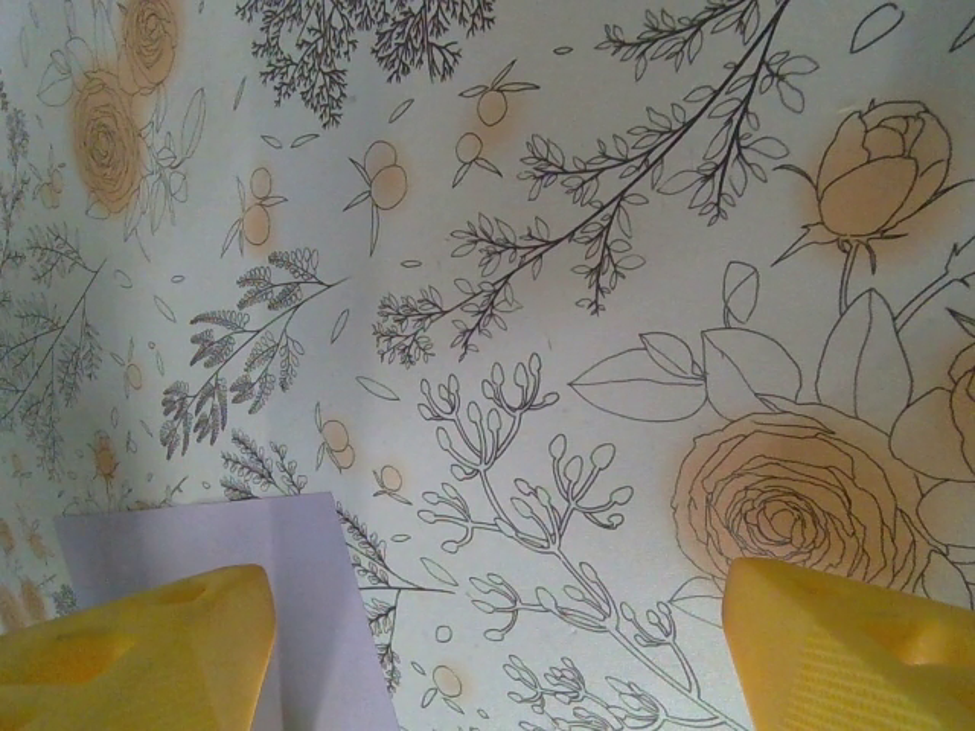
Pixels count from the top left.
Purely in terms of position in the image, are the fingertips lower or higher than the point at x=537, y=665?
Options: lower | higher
higher
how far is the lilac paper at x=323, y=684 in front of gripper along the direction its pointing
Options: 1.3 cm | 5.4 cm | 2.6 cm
5.4 cm
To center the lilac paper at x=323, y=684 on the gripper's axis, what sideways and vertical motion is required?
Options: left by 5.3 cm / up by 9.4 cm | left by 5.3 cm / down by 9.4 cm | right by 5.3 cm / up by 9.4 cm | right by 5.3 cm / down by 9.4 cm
left by 5.3 cm / down by 9.4 cm
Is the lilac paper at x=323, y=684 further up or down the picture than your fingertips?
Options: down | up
down
